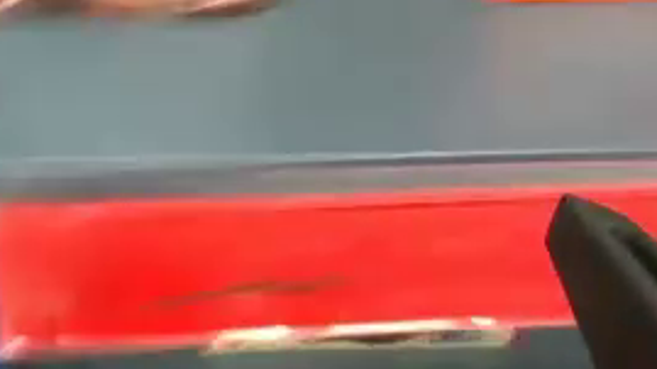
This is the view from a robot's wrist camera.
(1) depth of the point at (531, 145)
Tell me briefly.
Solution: 21.4 cm.
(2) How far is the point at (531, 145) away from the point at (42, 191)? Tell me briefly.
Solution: roughly 12.3 cm
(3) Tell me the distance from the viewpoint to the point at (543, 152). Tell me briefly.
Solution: Its depth is about 21.3 cm.
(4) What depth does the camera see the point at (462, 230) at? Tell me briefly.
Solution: It's 20.8 cm away.
